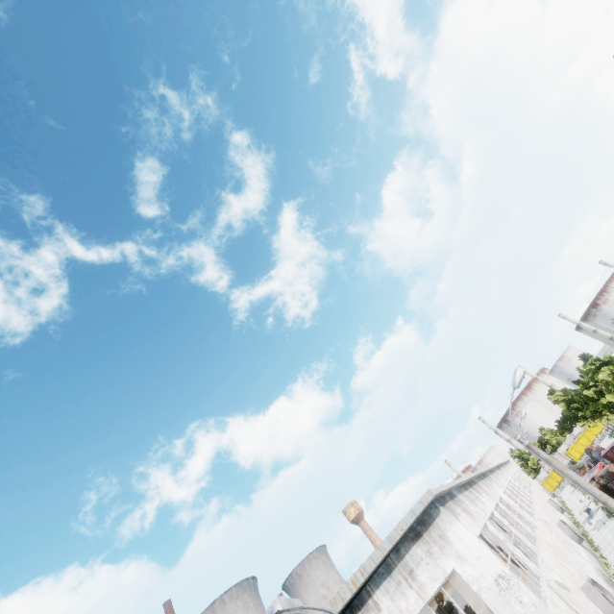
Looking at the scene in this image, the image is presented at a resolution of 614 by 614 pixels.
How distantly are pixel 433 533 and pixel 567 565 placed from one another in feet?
43.1

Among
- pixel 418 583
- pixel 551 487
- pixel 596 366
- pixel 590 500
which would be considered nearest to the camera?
pixel 418 583

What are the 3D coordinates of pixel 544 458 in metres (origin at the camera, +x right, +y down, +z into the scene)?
(8.68, 5.52, 11.19)

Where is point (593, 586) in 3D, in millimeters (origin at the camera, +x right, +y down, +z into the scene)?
(14322, 13930, 15313)

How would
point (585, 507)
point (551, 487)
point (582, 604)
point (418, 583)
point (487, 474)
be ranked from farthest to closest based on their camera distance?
point (551, 487), point (585, 507), point (487, 474), point (582, 604), point (418, 583)

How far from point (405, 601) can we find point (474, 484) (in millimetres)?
12007

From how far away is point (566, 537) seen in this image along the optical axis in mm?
26903

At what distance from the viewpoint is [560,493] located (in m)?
64.0

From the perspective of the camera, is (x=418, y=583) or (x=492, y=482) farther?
(x=492, y=482)

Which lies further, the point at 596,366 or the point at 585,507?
the point at 585,507

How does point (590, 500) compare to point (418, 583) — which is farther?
point (590, 500)

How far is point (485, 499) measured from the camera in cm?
1993

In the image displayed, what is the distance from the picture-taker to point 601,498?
10.1 m

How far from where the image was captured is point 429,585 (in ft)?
40.1

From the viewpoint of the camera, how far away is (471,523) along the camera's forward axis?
13839 millimetres

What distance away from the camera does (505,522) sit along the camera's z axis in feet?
59.6

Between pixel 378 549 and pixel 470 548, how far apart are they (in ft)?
11.9

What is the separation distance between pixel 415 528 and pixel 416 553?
2.99 feet

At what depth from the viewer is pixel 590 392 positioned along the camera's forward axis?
44.9 meters

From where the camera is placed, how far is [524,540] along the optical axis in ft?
57.3

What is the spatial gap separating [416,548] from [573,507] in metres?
54.6

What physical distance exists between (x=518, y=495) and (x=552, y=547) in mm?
13233

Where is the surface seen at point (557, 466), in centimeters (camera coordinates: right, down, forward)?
(893, 565, 1090)
